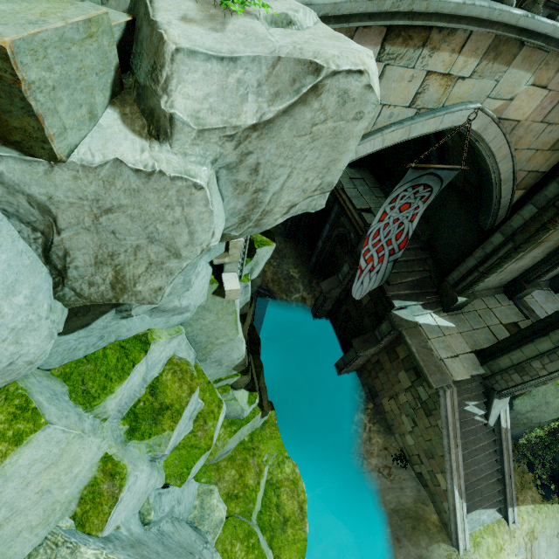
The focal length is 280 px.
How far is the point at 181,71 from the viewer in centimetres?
219

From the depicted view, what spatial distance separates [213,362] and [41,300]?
5520 millimetres

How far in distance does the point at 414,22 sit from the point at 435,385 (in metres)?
9.83

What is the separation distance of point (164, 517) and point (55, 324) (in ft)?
16.9

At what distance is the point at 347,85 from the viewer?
7.71 ft

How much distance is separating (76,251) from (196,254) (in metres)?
1.09

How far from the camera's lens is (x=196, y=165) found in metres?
2.41

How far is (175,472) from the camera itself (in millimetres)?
5758

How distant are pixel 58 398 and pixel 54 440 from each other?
61cm

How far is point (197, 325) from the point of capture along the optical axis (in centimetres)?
681

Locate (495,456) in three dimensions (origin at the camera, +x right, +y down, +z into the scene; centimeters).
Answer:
(828, 678, 1071)

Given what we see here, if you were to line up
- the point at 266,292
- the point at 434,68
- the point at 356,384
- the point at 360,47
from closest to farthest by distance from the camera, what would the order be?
the point at 360,47 → the point at 434,68 → the point at 356,384 → the point at 266,292

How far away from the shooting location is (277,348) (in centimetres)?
1537

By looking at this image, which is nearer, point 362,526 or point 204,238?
point 204,238

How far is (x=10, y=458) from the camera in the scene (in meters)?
3.04

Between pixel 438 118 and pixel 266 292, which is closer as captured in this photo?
pixel 438 118

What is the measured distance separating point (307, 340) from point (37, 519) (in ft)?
43.7

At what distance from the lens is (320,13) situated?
12.4 feet

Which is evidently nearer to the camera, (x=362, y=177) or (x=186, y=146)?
(x=186, y=146)

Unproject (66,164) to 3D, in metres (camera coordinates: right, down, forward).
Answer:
(-1.60, -0.86, 2.10)

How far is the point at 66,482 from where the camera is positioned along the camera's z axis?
3.72 meters

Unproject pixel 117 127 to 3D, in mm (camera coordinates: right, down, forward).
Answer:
(-1356, -1269, 2340)

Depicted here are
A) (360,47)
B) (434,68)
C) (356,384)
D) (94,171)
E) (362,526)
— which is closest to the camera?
(94,171)
